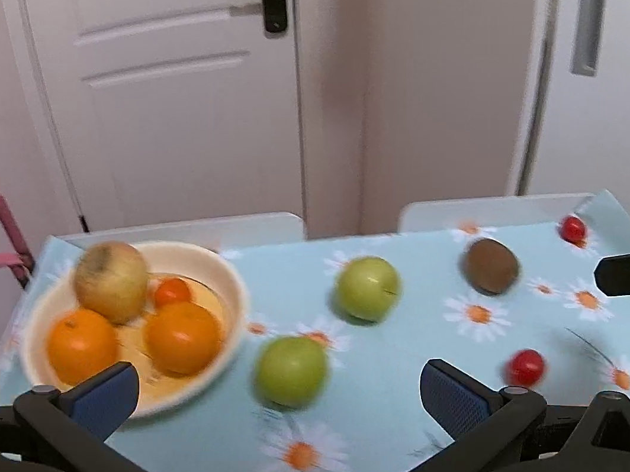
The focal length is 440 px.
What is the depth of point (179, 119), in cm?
122.1
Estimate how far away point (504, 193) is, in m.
0.537
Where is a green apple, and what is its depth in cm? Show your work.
Pixel: (292, 371)
Edge pixels: (253, 372), (328, 372)
Span in the image = 328 - 253 = 75 px
Real span ≈ 5.2 cm
Distance from the camera = focal length · real span / span in the image = 440 · 5.2 / 75 = 30.5 cm
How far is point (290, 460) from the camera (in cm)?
27.9
